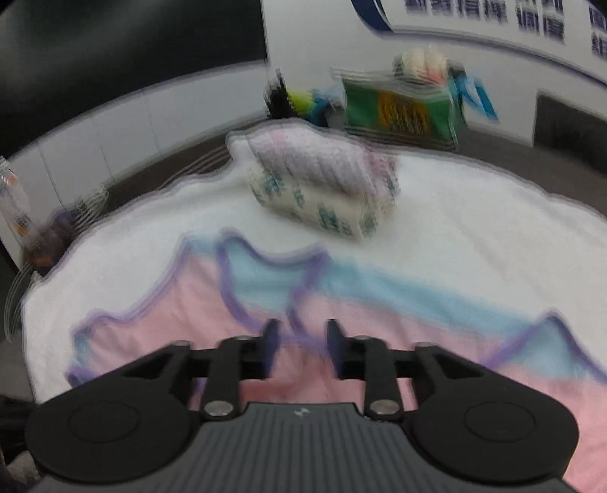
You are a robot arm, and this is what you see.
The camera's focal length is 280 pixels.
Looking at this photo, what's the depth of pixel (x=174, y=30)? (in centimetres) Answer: 137.7 cm.
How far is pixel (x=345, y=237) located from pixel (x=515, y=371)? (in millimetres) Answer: 218 mm.
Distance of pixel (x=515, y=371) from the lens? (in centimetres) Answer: 15.9 cm.
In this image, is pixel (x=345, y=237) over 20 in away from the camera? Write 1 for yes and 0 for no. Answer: 0
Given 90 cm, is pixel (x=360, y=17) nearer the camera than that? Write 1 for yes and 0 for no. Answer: 0
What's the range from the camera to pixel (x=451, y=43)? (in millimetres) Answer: 1532 mm.
